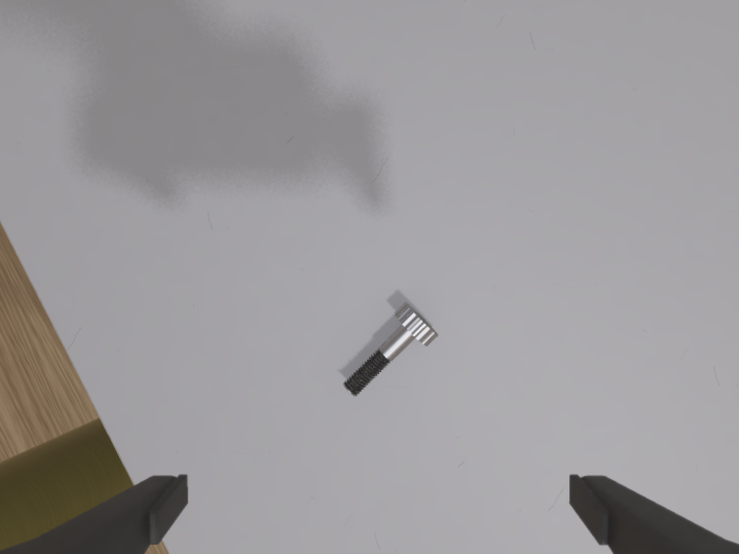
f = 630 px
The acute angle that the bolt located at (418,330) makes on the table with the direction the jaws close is 45°.
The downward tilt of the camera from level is 84°.
